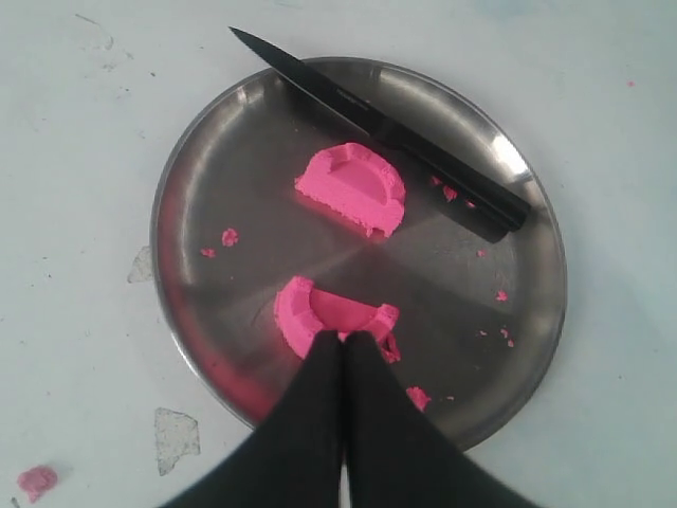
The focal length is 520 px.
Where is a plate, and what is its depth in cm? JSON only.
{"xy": [478, 348], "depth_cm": 32.8}
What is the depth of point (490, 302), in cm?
34.4
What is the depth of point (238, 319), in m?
0.296
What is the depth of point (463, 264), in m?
0.349
